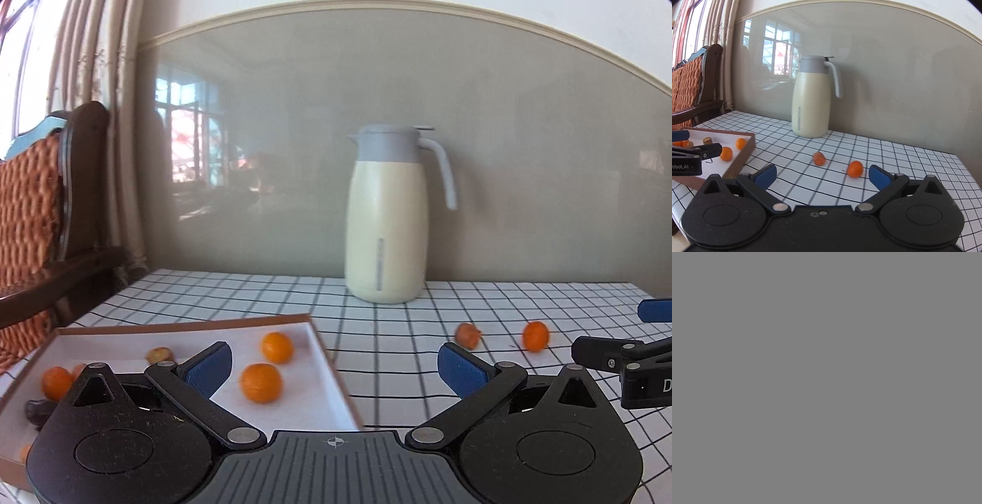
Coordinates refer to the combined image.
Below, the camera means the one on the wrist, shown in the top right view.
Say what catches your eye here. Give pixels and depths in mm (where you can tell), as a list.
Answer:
- dark wooden chair [695, 85]
- shallow brown box [746, 149]: 336 mm
- tall cream jug [811, 97]: 445 mm

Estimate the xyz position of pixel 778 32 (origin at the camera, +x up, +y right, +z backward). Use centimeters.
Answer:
(46.4, -21.3, -53.1)

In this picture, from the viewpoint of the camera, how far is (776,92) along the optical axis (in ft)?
2.097

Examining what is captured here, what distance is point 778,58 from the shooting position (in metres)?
0.576

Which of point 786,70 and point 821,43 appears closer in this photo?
point 821,43

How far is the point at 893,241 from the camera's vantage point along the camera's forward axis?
0.036 meters

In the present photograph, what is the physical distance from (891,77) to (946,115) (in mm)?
291

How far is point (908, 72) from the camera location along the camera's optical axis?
0.441m

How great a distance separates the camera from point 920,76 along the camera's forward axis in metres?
0.429

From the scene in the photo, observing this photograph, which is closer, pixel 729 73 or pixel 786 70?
pixel 786 70

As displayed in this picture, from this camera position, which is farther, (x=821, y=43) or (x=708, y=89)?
(x=708, y=89)

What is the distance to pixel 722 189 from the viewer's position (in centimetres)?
6.1

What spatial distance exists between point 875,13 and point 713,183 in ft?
2.124

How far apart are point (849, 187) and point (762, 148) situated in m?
0.274

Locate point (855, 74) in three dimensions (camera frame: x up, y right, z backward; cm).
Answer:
(22.0, 11.9, -50.9)

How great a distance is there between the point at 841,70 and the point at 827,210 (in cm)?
54.1

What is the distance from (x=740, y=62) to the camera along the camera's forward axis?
0.645m

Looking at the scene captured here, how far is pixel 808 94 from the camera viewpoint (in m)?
0.443
